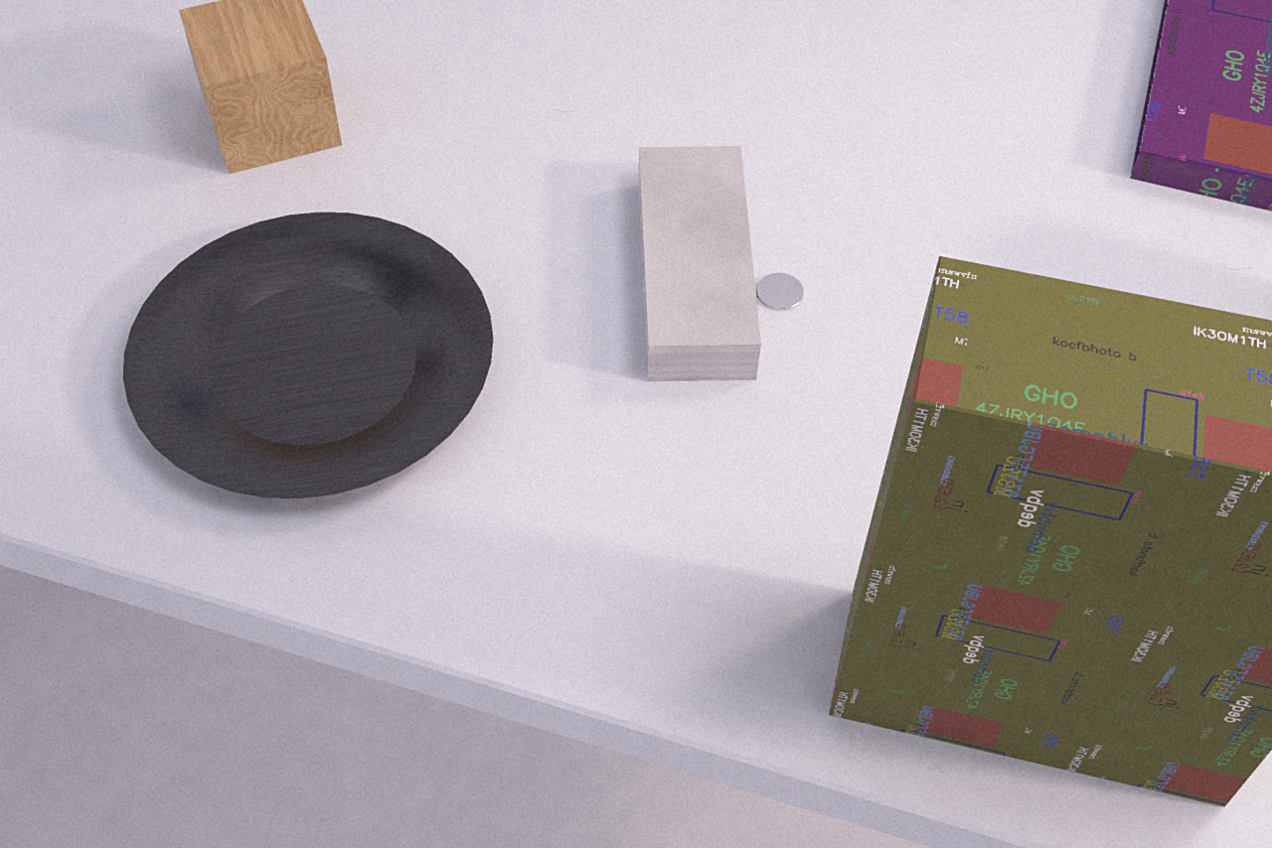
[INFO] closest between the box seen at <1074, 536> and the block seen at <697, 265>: the box
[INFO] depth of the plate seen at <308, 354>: 73 cm
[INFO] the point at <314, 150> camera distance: 81 cm
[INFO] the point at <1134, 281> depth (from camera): 77 cm
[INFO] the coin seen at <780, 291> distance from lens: 76 cm
